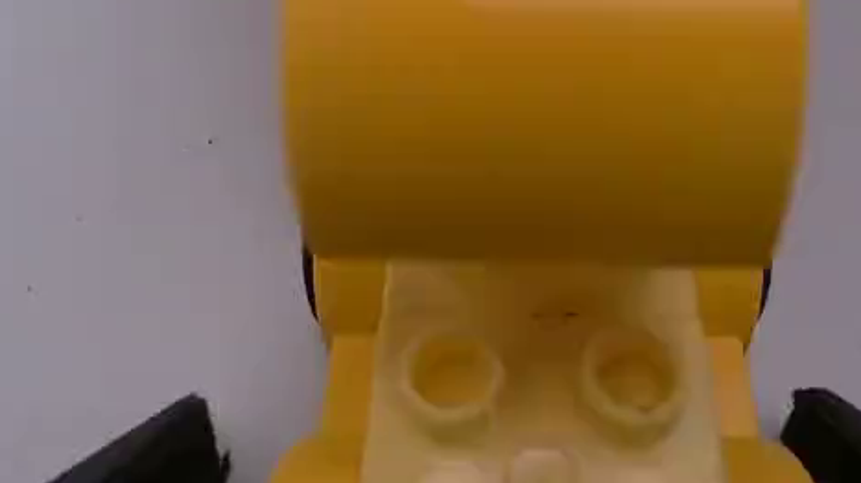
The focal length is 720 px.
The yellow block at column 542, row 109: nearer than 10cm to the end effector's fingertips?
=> Yes
